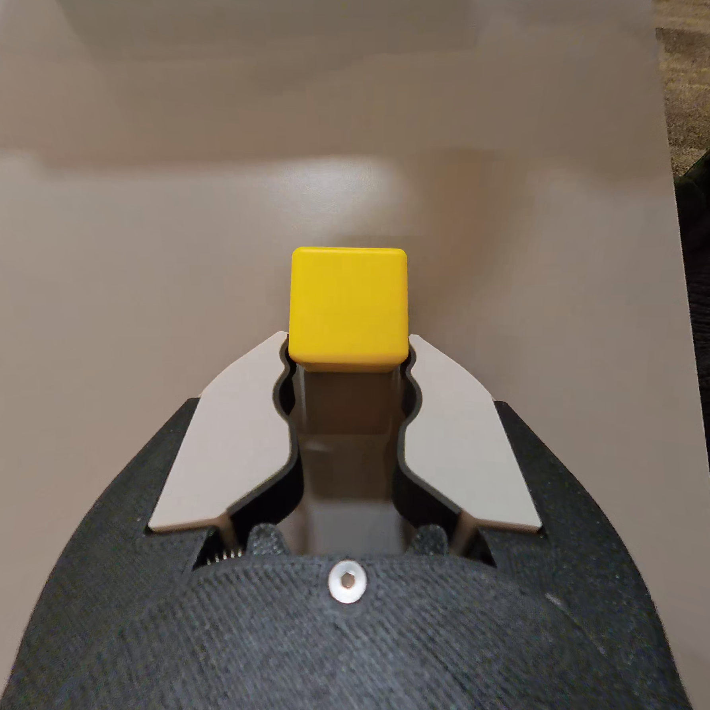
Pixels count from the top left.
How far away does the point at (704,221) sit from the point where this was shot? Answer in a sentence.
That's 8.7 inches.
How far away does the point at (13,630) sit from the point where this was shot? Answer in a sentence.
That's 4.8 inches.
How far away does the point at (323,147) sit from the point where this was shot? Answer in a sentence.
That's 7.1 inches.
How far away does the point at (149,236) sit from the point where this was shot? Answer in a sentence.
That's 6.5 inches.
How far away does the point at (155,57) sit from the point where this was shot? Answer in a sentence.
That's 7.5 inches.
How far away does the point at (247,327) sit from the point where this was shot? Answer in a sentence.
That's 6.1 inches.
